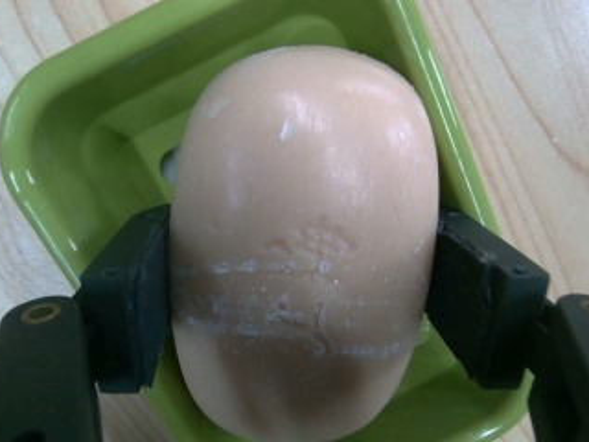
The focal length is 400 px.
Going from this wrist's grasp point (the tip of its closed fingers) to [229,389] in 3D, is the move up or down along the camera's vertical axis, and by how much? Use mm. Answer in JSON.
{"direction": "down", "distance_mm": 30}

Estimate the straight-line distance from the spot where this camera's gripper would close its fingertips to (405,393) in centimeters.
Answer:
6.0

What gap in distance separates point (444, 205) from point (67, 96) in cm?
8.6

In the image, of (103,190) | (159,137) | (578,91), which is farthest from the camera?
(578,91)

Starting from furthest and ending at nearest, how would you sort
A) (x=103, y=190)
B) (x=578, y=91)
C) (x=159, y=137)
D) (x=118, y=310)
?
(x=578, y=91)
(x=159, y=137)
(x=103, y=190)
(x=118, y=310)

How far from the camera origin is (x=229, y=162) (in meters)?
0.074

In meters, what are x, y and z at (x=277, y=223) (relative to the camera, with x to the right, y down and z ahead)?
(-0.003, 0.001, 0.075)

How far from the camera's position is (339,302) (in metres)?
0.080

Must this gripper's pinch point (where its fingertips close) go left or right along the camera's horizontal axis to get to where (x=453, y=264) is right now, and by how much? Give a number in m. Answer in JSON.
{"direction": "right", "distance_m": 0.029}

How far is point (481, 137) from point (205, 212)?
0.097 metres

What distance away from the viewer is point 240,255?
0.253ft

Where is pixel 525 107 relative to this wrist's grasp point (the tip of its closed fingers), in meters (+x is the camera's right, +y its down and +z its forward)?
(0.070, -0.042, 0.017)

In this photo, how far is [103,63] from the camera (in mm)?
79

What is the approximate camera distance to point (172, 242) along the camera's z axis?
0.277ft

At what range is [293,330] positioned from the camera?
81 millimetres

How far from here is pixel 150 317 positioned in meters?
0.073

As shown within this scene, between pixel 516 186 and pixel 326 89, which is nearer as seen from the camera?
pixel 326 89

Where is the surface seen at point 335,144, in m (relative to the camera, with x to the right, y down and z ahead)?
(0.007, -0.014, 0.073)

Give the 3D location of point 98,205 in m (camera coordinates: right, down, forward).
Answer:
(-0.042, -0.003, 0.083)

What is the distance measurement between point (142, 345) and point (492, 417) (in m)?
0.078

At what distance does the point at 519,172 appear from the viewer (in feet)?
0.442

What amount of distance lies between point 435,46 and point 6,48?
0.122 meters

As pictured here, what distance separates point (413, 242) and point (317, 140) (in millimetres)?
29

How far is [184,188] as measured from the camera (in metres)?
0.080

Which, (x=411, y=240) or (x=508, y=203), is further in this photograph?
(x=508, y=203)

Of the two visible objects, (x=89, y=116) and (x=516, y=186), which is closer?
(x=89, y=116)

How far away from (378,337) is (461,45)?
93mm
